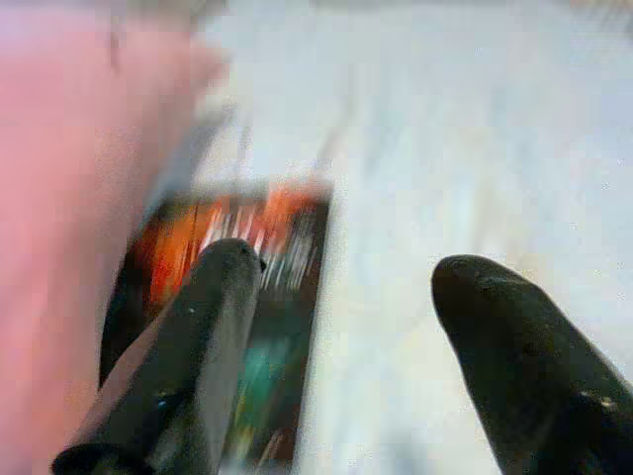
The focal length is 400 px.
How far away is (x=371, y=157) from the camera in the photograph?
361mm

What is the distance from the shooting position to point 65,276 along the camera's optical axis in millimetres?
158

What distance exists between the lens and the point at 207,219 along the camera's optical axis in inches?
11.83

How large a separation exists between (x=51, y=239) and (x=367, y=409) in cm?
16.0

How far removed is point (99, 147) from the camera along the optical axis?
0.207 meters

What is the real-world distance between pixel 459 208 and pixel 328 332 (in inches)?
5.86

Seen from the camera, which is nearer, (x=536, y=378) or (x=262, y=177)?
(x=536, y=378)

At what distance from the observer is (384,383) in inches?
8.16

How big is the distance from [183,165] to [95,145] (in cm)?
15.4

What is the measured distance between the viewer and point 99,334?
172 millimetres

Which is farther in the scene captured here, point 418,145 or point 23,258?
point 418,145

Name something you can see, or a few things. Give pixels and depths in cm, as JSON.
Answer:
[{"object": "book", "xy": [288, 238], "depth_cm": 28.2}]

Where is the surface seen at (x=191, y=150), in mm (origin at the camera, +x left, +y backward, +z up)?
(117, -378, 80)

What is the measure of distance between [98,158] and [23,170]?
39mm

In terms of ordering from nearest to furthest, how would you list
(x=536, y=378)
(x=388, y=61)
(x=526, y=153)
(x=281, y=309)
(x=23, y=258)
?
(x=536, y=378) < (x=23, y=258) < (x=281, y=309) < (x=526, y=153) < (x=388, y=61)

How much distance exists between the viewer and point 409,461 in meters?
0.181

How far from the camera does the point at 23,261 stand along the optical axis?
149 millimetres

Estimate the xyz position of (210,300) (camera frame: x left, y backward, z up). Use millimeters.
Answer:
(19, -71, -11)
